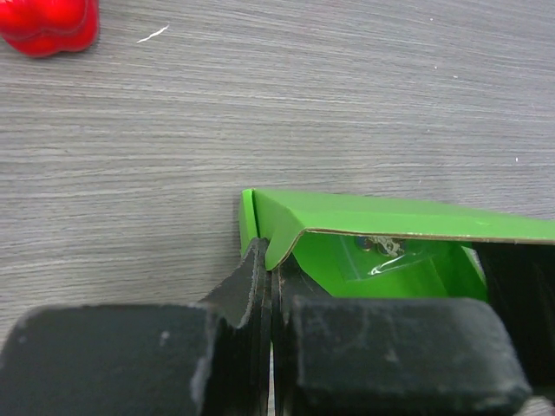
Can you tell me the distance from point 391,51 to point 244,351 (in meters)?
0.302

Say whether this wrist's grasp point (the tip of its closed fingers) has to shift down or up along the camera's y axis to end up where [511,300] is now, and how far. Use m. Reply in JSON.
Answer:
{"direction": "down", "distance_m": 0.022}

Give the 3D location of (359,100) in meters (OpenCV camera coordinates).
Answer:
(0.062, -0.084, 0.260)

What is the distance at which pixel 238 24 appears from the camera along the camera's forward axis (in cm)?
24.7

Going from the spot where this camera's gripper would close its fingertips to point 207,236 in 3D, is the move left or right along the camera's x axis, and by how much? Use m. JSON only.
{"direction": "left", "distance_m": 0.037}

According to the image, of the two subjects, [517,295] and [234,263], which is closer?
[517,295]

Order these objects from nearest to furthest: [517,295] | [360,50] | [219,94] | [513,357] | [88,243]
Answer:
[513,357] → [517,295] → [88,243] → [219,94] → [360,50]

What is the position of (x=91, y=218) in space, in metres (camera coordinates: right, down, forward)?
(-0.098, 0.005, 0.178)

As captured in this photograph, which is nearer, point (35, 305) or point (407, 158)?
point (35, 305)

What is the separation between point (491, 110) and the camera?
0.305 meters

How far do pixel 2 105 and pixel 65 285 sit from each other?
105 millimetres

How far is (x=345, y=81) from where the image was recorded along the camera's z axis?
0.859 feet

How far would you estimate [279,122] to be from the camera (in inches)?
9.12

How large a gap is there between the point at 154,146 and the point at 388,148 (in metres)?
0.164

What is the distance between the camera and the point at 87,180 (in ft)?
0.601

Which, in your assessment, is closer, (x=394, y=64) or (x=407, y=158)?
(x=407, y=158)

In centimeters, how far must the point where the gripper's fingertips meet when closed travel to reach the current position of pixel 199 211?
6.6

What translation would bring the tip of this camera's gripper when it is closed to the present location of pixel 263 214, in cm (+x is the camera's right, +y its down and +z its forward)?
(-0.4, -1.6, 1.0)

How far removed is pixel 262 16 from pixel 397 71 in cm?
11.9

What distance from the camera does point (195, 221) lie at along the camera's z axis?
0.637 feet

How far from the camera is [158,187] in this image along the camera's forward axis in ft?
0.635

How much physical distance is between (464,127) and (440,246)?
130mm

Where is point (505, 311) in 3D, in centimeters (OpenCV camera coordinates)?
(10.4, 4.6, 15.4)

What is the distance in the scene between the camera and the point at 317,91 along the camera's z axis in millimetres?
250

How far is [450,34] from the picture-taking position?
321 mm

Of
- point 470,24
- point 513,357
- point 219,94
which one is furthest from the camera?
point 470,24

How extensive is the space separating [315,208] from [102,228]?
4.74 inches
